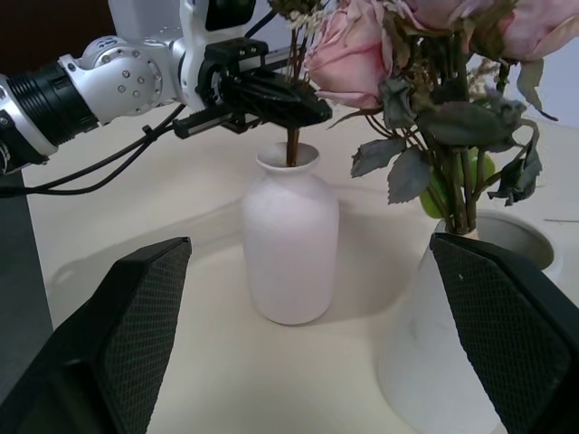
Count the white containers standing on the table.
There are two white containers on the table.

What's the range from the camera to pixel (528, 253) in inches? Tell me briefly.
Pixel (528, 253) sits 7.0 inches from the camera.

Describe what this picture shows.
A robot arm reaches in from the upper left to hold stems at a white vase on a pale table, while a larger white container of pink roses stands on the right and two black gripper fingers frame the foreground.

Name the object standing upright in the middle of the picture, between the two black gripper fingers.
It is a white vase with a narrow neck.

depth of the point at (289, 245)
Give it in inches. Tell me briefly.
The point at (289, 245) is at a depth of 9.9 inches.

